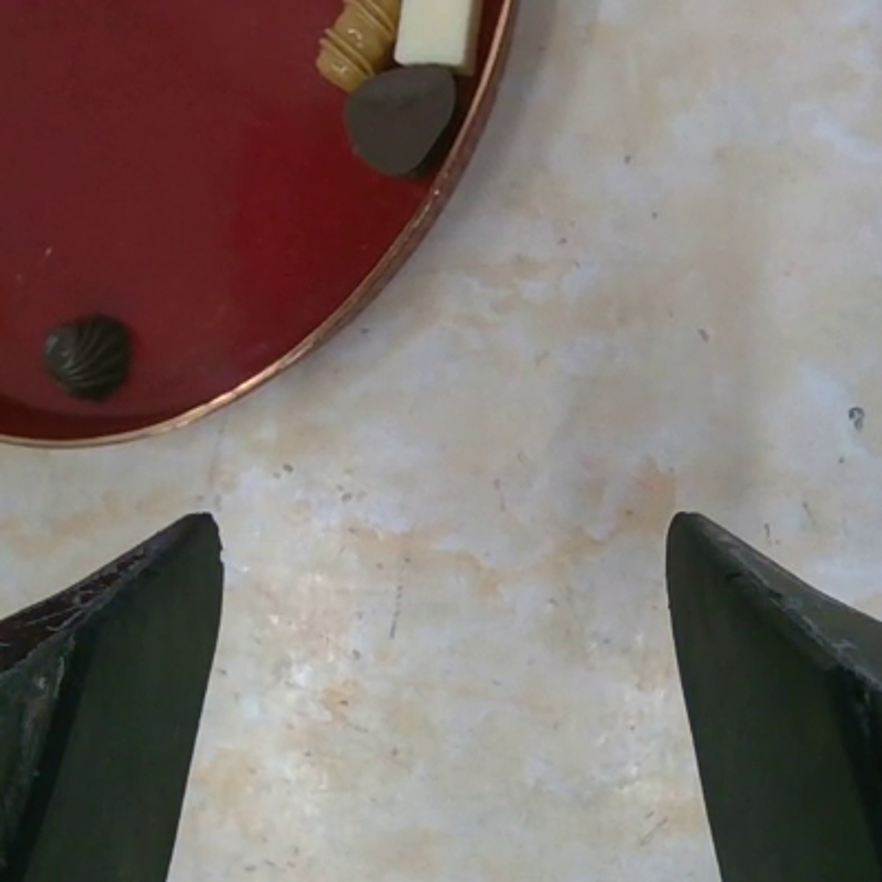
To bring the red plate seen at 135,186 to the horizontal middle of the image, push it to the right.
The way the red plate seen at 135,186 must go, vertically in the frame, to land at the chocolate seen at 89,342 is down.
